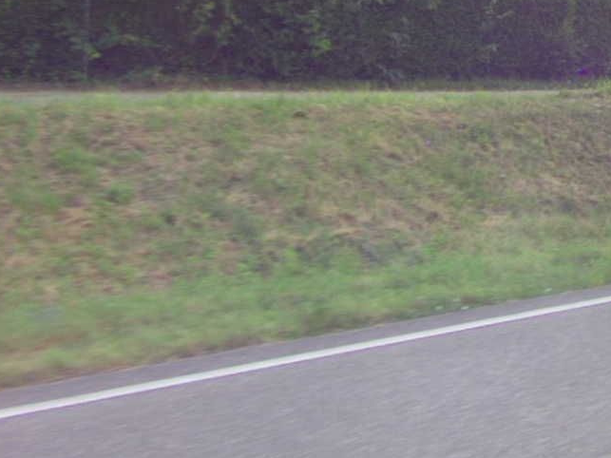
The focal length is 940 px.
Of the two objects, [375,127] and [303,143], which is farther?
[375,127]

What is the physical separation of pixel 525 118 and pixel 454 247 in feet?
14.9

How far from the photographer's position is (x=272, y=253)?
9.47 m

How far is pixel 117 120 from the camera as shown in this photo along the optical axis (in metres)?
11.0

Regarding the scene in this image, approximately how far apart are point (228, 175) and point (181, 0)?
6676mm

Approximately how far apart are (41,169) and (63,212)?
71cm

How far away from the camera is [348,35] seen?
60.1 feet

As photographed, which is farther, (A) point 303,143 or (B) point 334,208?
(A) point 303,143

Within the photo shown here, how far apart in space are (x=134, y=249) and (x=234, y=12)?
28.6 feet

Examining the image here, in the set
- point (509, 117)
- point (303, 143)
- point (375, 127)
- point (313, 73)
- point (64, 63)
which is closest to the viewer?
point (303, 143)

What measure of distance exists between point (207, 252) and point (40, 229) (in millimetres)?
1494

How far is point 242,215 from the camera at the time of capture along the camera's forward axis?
9.96 metres

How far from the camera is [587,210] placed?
39.6 feet

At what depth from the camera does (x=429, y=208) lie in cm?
1101

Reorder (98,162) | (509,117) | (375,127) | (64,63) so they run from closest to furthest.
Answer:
(98,162) → (375,127) → (509,117) → (64,63)

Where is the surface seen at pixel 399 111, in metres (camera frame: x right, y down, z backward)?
(1.28, -1.52, -12.84)

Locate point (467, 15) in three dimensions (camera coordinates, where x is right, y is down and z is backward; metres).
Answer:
(3.50, -4.46, -20.17)

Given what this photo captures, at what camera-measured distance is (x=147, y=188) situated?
10.1 m

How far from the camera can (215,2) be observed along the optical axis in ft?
56.9

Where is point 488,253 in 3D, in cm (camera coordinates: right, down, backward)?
(180, 25, -924)

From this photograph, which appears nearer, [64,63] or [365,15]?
[64,63]

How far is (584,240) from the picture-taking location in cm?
1079

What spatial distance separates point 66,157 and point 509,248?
4689 mm
